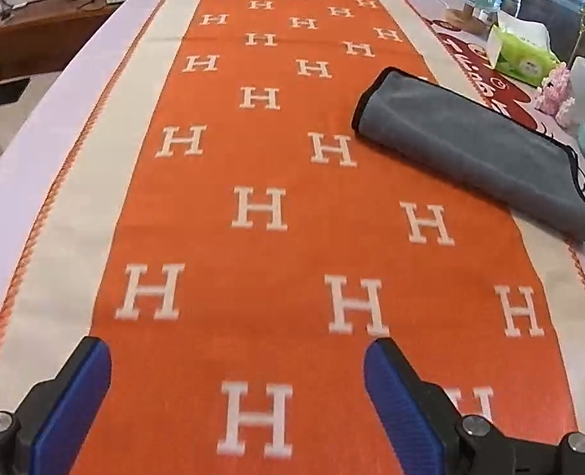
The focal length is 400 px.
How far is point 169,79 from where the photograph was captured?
0.457 m

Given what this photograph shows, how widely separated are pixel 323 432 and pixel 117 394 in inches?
5.24

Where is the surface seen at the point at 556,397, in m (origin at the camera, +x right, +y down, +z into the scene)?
(0.218, 0.125, 0.249)

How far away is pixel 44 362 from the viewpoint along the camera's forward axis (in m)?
0.226

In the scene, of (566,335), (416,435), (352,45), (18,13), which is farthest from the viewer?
(18,13)

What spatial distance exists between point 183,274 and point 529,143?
45.3cm

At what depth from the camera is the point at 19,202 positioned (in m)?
0.311

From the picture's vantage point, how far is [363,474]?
0.691 ft

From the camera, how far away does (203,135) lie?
1.278ft

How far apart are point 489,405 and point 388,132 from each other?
0.271m

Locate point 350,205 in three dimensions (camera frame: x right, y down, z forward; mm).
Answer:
(52, -28, 348)

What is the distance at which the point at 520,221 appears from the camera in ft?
1.196

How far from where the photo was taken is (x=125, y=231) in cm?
30.4

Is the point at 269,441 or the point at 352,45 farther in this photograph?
the point at 352,45

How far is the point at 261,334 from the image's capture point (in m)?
0.264

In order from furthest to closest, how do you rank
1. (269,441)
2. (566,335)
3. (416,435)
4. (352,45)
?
1. (352,45)
2. (566,335)
3. (269,441)
4. (416,435)

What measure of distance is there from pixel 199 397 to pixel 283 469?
7.0 centimetres

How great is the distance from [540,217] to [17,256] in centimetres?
50.2

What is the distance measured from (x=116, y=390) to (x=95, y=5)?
2.158 meters

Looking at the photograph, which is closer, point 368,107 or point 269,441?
point 269,441

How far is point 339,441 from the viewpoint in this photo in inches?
8.78

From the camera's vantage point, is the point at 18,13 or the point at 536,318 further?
the point at 18,13

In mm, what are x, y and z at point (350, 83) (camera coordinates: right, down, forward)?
(79, -199, 487)
